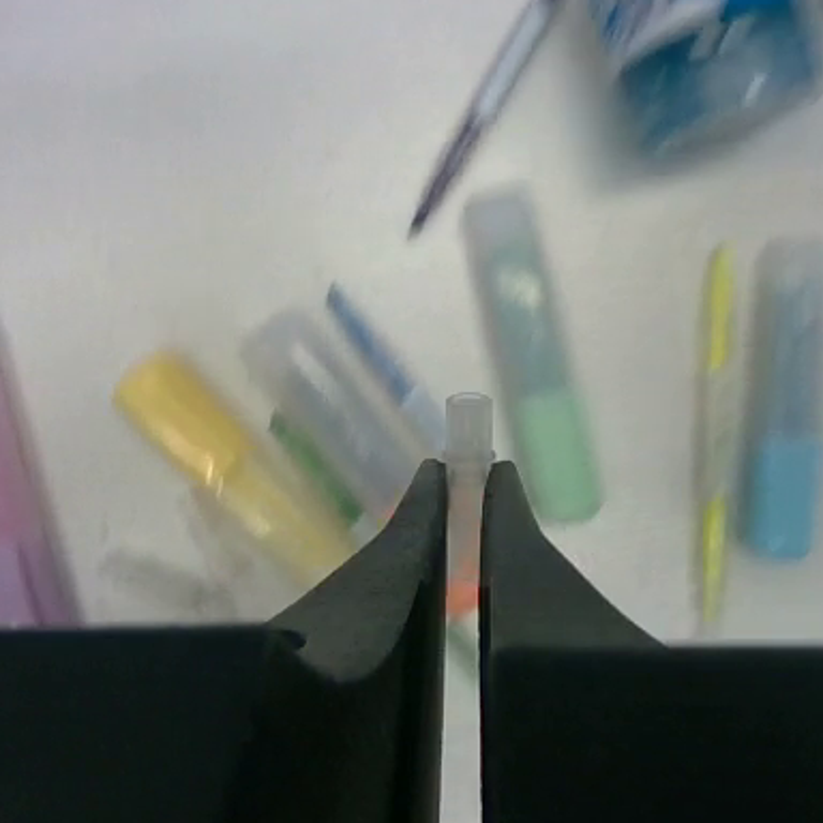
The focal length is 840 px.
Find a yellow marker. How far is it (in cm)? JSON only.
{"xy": [219, 451], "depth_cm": 29.6}
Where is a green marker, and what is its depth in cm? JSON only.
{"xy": [530, 356], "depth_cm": 32.6}
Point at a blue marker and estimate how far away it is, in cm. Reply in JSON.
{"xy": [787, 399], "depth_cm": 34.2}
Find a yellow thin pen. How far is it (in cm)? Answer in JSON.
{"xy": [716, 414], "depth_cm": 33.4}
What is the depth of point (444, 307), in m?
0.320
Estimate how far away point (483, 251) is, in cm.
32.5
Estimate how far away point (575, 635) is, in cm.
8.0
